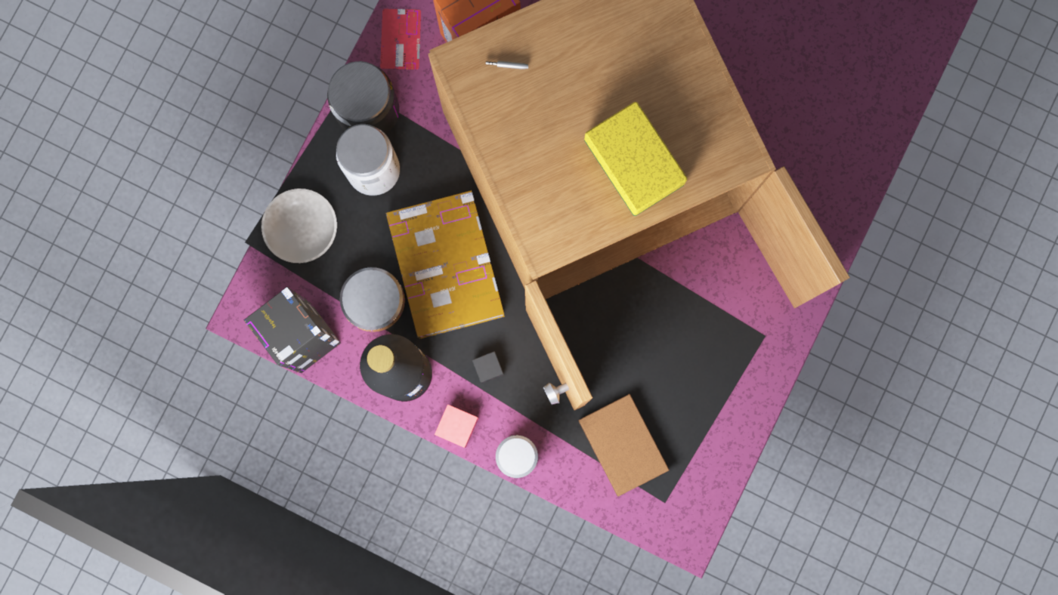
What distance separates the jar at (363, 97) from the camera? About 180 centimeters.
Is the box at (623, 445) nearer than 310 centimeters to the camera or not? Yes.
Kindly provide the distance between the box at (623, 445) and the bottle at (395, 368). About 37 centimeters.
